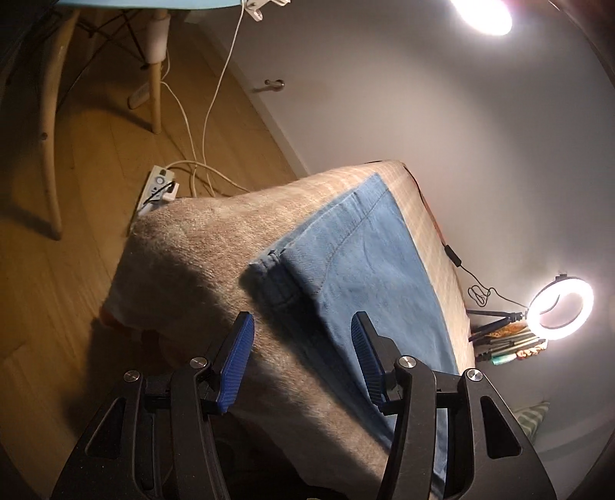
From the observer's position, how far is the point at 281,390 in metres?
0.113

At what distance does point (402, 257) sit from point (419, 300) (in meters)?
0.055

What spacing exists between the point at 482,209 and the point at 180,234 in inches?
26.60

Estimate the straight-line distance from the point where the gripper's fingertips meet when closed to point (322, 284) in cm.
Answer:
2.2

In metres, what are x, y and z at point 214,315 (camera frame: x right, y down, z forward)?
(-0.045, 0.031, 0.111)

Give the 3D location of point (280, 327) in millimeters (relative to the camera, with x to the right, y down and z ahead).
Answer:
(-12, 39, 123)

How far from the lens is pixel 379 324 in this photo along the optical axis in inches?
6.72

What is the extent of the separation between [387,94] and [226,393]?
701mm

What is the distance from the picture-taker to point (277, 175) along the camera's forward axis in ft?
2.281

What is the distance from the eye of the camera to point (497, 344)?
1.825 feet

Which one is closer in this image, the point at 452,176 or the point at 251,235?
the point at 251,235

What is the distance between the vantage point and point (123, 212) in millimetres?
346

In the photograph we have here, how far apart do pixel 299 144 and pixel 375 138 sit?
0.251 m

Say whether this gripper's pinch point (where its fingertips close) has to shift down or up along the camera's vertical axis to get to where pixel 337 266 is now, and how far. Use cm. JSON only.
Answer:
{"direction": "up", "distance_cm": 2.7}

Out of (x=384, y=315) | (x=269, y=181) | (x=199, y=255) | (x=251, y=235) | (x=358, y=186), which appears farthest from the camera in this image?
(x=269, y=181)

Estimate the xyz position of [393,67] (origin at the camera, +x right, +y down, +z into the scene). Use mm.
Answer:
(244, -507, 458)

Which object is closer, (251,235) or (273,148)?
(251,235)

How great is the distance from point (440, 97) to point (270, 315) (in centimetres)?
65.6

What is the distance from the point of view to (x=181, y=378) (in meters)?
0.063

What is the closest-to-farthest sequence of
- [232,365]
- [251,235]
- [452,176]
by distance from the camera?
[232,365], [251,235], [452,176]

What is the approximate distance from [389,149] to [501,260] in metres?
0.459

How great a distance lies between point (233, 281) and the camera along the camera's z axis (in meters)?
0.118

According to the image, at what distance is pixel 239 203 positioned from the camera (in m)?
0.150

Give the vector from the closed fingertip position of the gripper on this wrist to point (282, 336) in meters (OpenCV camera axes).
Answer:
(-0.011, 0.009, -0.009)

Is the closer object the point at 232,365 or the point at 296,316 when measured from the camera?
the point at 232,365

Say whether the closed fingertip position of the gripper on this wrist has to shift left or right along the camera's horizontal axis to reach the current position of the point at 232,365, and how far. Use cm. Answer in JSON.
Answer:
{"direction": "left", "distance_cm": 2.6}

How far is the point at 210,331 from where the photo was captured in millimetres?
116
